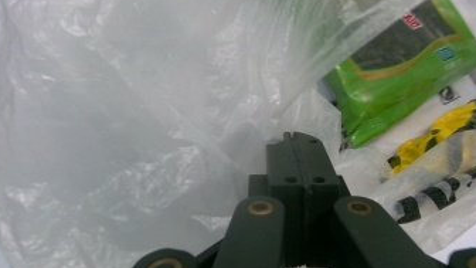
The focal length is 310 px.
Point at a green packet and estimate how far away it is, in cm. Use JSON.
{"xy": [425, 51], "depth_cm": 15.7}
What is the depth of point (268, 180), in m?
0.078
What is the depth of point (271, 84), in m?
0.129
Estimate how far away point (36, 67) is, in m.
0.100
